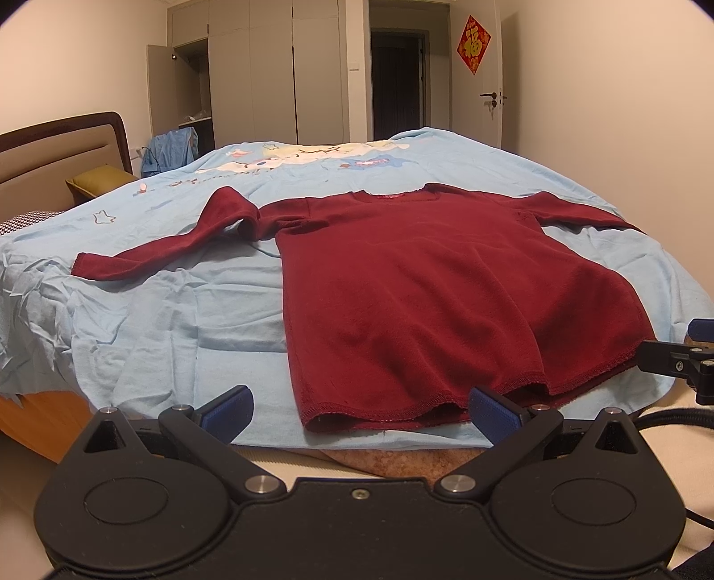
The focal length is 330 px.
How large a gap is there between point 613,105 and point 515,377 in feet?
6.720

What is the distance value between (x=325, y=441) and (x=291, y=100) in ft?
10.381

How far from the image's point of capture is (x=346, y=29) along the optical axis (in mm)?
2260

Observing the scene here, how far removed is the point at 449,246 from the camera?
37.8 cm

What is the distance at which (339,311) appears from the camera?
31.8 cm

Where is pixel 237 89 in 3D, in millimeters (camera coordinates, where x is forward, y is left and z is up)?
(2477, 1158, 2037)

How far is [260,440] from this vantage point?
21.4 centimetres

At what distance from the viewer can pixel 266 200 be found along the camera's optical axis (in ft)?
2.230

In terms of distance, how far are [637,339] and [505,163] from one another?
2.907ft

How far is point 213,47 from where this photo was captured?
7.252ft

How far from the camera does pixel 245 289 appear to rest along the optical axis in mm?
346

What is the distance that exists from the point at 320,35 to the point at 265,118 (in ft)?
3.191

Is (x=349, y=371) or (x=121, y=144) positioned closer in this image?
(x=349, y=371)

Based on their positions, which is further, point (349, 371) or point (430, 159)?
point (430, 159)

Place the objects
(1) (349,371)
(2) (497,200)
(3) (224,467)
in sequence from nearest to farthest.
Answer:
(3) (224,467)
(1) (349,371)
(2) (497,200)

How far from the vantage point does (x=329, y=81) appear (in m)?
2.537

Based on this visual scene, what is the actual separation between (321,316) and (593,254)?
416 millimetres

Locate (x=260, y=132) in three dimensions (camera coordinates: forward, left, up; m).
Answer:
(2.729, 0.942, 1.641)

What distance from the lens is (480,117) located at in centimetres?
229.2

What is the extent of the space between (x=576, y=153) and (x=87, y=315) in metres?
2.487

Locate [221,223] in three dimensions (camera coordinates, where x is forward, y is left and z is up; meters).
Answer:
(0.401, 0.183, 0.110)

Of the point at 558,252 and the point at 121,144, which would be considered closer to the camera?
the point at 558,252

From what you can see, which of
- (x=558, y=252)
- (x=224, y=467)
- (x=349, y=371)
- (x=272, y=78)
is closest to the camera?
(x=224, y=467)
